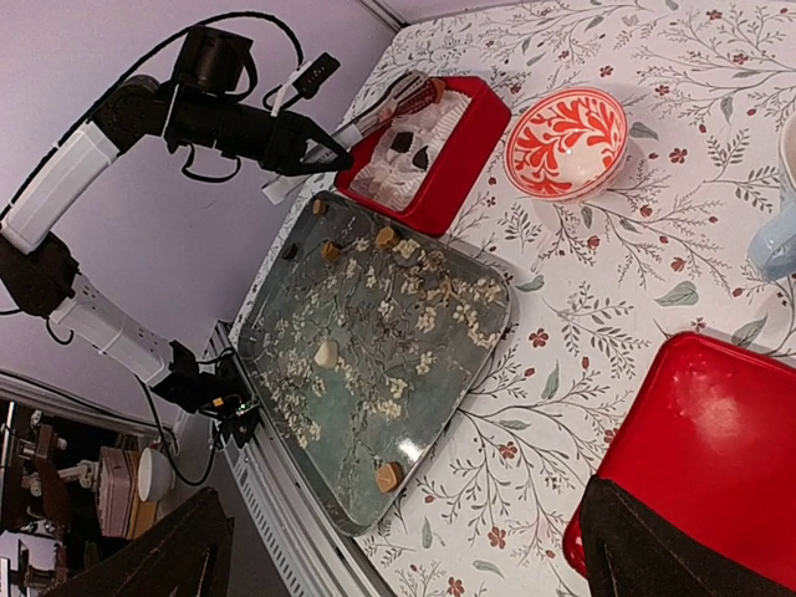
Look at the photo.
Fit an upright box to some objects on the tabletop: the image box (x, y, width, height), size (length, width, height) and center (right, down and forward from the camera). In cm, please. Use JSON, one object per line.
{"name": "red and white bowl", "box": [505, 88, 123, 115], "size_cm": [11.7, 10.8, 5.9], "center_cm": [15.3, -12.2, 33.3]}

